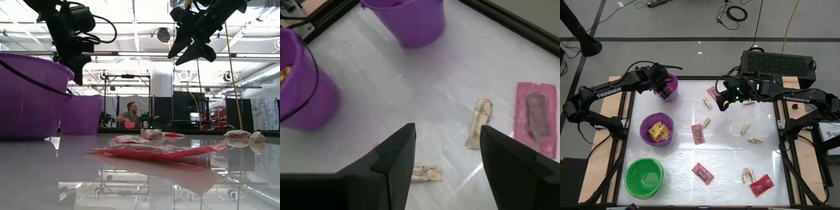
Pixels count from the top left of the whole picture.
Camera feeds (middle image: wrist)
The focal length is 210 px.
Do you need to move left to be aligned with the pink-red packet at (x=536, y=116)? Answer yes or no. no
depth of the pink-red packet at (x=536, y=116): The distance between the camera and the pink-red packet at (x=536, y=116) comes out to 0.294 m.
